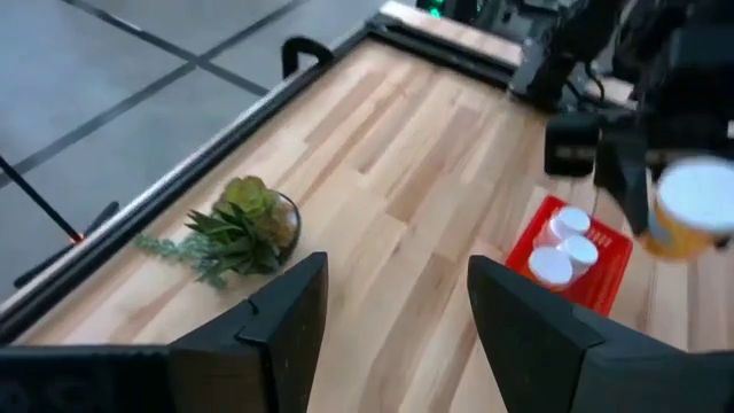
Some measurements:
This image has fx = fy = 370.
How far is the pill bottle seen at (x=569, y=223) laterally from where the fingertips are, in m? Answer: Probably 0.222 m to the right.
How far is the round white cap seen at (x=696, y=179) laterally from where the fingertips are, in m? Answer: Probably 0.180 m to the right.
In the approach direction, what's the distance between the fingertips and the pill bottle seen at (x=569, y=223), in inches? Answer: That'd be 12.0 in.
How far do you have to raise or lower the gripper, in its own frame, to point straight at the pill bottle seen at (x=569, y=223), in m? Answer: Shift 0.106 m down.
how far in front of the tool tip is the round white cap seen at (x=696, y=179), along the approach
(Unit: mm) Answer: Looks like 112 mm.
